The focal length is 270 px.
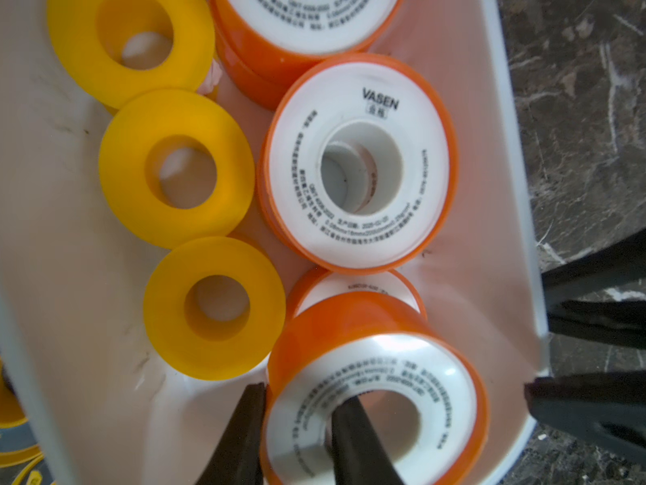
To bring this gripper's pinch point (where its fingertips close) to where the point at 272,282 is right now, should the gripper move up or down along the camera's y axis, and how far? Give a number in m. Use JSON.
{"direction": "up", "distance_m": 0.034}

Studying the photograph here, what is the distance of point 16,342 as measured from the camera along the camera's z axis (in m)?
0.06

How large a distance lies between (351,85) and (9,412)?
0.19 metres

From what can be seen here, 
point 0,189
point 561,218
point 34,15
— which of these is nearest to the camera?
point 0,189

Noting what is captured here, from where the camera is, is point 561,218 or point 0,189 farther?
point 561,218

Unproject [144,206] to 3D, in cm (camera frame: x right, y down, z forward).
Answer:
(-7.0, -1.3, 10.0)

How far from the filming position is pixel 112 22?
99 millimetres

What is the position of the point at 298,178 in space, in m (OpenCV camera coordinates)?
(-0.009, -0.021, 0.095)

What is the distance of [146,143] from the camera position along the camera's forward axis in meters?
0.10

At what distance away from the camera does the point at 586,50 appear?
0.654 feet

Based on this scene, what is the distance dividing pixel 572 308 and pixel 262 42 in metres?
0.15

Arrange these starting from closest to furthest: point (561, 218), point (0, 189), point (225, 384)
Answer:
1. point (0, 189)
2. point (225, 384)
3. point (561, 218)

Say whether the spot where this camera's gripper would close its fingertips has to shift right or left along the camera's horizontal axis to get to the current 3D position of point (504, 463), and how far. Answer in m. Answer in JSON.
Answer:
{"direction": "right", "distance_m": 0.077}

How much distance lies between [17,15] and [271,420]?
149 mm

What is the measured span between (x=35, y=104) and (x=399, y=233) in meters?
0.13

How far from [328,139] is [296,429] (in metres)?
0.09

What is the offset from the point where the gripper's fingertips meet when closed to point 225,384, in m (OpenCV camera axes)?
(-0.042, 0.019, 0.043)

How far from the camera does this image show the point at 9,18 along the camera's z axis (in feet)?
0.26

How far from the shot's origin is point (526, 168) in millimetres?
191

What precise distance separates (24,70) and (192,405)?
0.14m

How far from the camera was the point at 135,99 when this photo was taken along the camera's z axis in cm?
9.5

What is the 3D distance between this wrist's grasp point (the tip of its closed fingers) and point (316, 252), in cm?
4.7

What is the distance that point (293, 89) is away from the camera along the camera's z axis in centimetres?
9.1

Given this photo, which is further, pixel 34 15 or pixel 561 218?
pixel 561 218

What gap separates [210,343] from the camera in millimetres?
111

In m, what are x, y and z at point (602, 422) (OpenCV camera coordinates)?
(0.081, 0.049, 0.088)

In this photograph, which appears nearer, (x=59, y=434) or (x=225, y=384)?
(x=59, y=434)
